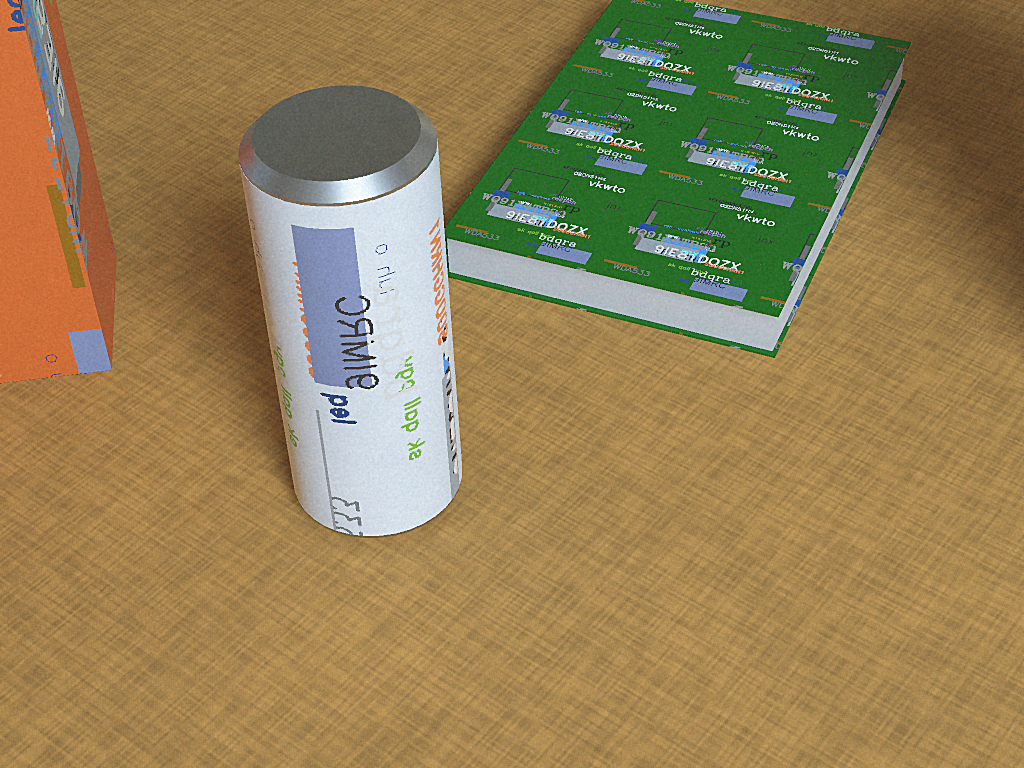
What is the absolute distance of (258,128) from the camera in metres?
0.464

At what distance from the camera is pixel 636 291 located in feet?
1.963

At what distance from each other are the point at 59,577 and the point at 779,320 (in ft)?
0.818

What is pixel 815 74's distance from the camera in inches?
26.92

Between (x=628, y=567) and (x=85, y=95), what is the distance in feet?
1.123

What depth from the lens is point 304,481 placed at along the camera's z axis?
1.726 ft

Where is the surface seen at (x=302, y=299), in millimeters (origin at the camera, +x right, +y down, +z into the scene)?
(-56, -23, 469)

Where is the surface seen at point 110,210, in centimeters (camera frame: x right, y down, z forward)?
(-15.4, -6.6, 66.5)

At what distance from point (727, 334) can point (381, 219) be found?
180 millimetres

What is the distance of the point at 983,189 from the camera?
0.656 metres

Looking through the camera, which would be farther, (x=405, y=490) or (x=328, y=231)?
(x=405, y=490)

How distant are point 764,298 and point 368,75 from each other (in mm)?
229

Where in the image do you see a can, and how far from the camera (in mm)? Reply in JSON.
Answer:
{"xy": [357, 305], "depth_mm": 468}

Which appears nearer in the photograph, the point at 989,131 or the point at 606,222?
the point at 606,222

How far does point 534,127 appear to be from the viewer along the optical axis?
0.663m

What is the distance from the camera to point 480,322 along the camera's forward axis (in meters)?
0.609

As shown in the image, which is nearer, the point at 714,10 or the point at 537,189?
the point at 537,189

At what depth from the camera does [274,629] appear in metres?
0.510
